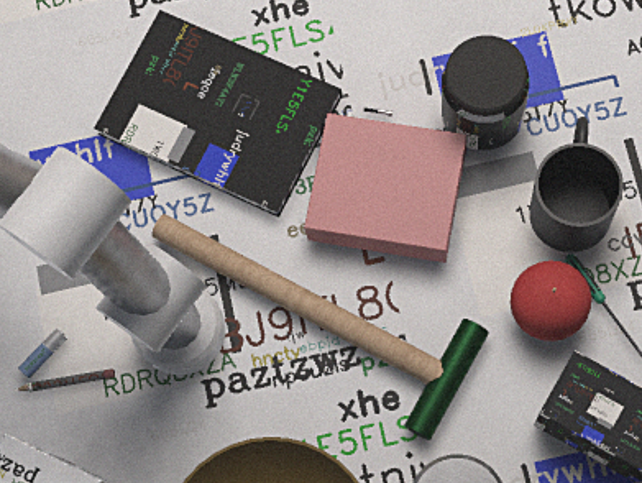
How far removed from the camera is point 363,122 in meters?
1.211

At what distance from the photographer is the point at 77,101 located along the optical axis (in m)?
1.288

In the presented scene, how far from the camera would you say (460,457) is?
1123 mm

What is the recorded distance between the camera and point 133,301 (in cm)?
102.8

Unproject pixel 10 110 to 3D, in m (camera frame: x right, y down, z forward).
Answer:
(-0.300, -0.126, 1.292)

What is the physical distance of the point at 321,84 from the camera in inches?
49.28

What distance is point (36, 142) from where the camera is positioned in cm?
128.0

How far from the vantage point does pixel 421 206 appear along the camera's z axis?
1184 mm

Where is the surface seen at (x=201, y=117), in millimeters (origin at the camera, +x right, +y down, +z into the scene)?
(-113, -116, 1253)

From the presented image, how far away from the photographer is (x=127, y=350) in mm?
1213

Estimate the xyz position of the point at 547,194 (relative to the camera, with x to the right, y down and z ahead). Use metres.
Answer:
(0.209, -0.043, 1.214)

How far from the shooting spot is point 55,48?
1.306 metres
